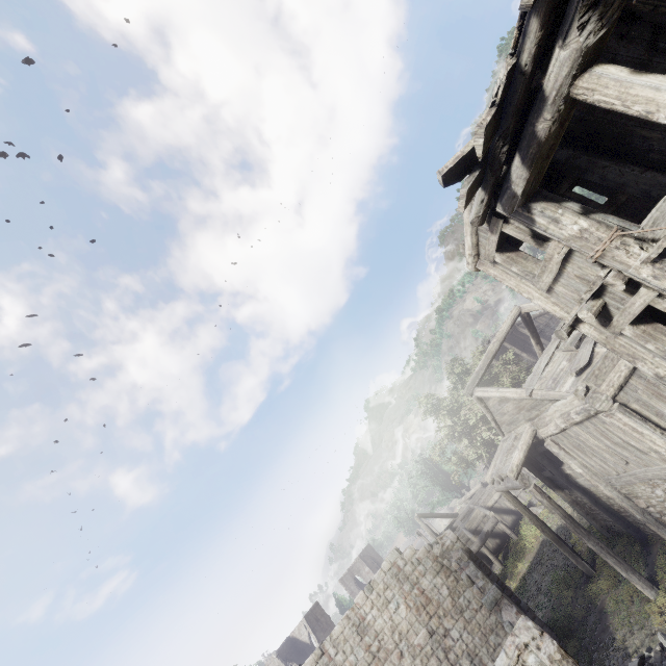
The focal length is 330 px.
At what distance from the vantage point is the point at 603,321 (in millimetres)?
6820

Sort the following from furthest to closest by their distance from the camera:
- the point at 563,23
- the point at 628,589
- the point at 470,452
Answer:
1. the point at 470,452
2. the point at 628,589
3. the point at 563,23

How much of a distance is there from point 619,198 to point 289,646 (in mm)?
55507

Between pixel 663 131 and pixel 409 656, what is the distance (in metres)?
20.4

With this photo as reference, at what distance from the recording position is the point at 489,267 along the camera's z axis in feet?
26.7

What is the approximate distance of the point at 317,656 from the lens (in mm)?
15578

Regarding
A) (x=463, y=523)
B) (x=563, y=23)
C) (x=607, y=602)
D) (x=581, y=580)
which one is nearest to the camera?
(x=563, y=23)

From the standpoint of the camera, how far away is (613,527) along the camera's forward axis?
1523 centimetres

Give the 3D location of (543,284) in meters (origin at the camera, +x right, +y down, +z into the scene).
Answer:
(4.56, -1.05, 7.21)

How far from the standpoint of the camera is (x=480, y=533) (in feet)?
91.2

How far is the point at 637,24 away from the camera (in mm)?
5012

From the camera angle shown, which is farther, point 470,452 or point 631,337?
point 470,452

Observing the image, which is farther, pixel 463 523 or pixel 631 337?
pixel 463 523

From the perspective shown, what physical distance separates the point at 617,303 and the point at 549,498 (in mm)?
10084

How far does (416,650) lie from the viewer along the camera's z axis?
15023mm

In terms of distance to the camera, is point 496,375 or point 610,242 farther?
point 496,375

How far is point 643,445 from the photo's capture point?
9.54m

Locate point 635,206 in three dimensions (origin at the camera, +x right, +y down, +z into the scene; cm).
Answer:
(747, -312, 823)

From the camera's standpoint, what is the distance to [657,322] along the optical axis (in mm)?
6988

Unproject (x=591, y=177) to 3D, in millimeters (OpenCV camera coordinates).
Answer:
(5048, -3037, 6500)

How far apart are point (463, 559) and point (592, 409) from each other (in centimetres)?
938

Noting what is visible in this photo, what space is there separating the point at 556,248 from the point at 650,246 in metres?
1.36

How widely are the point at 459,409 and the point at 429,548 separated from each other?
11201mm
